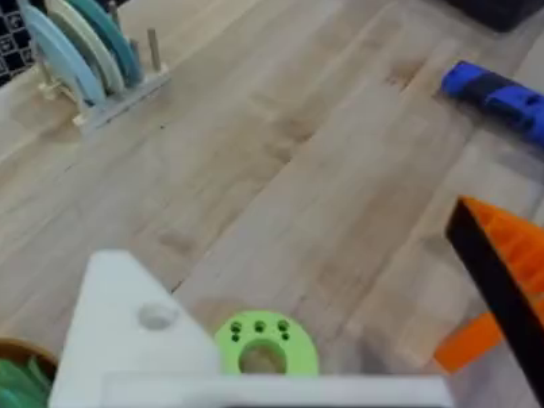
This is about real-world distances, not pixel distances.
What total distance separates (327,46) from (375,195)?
0.249 metres

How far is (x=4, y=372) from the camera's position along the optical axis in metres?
0.291

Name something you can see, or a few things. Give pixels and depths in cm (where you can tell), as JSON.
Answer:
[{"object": "plate rack", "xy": [97, 58], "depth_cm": 49.8}, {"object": "bare white holder", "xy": [131, 342]}]

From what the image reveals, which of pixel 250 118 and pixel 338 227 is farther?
pixel 250 118

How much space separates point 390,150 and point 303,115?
0.108m

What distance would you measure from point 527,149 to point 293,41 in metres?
0.314

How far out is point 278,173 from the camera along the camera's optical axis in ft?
1.742

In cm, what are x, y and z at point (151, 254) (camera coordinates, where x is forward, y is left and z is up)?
(45.6, 11.4, -4.8)

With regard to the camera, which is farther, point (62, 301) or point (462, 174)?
point (462, 174)

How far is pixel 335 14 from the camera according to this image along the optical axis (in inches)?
28.23

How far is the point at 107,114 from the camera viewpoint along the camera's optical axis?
53.8 cm

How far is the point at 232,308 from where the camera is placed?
43.3 centimetres

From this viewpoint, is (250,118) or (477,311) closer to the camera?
(477,311)

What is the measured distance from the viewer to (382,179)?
541 mm

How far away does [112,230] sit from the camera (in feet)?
1.530

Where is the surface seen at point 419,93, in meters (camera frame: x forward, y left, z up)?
(0.631, -0.180, 0.136)

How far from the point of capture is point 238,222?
1.599 feet

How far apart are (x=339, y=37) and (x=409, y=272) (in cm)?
36.1
